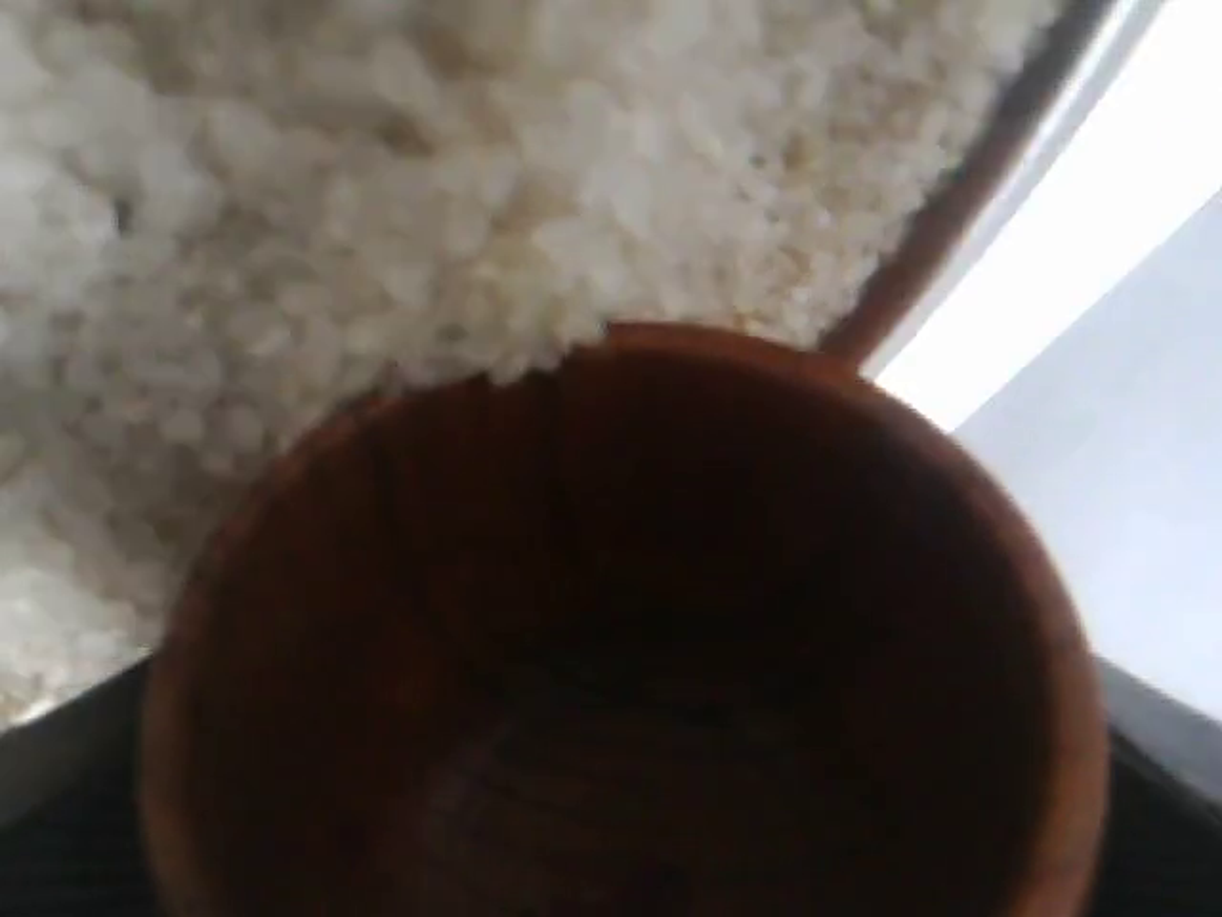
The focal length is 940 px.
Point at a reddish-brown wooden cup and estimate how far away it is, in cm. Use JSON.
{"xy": [631, 652], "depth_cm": 11.6}
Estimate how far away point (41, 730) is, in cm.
7.4
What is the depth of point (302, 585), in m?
0.088
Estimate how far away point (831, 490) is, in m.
0.094
